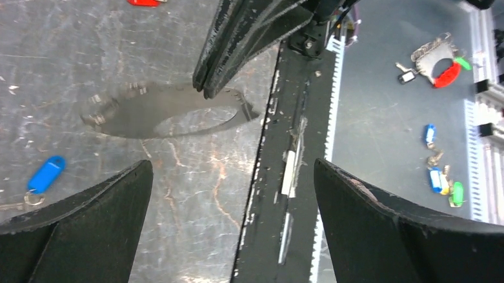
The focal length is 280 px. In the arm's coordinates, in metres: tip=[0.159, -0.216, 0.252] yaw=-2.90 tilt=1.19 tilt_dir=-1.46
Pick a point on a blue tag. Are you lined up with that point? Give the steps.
Blue tag: at (50, 170)
Spot straight below the gripper: (176, 192)
Error right in the picture ≈ -0.149 m
Error up in the picture ≈ 0.022 m
Picture right, in the arm's axes = (cos(yaw), sin(yaw)) = (cos(-2.90), sin(-2.90)) = (-0.971, -0.239)
Picture up, in the arm's axes = (-sin(yaw), cos(yaw)) = (0.239, -0.971)
Move = error right * picture right + error up * picture up = -0.149 * (-0.971, -0.239) + 0.022 * (0.239, -0.971) = (0.150, 0.014) m
New position = tip + move = (0.159, -0.216) + (0.150, 0.014) = (0.309, -0.202) m
Length of the move = sqrt(0.150^2 + 0.014^2) = 0.151 m
Lined up (within 0.02 m)? 0.151 >= 0.02, so no
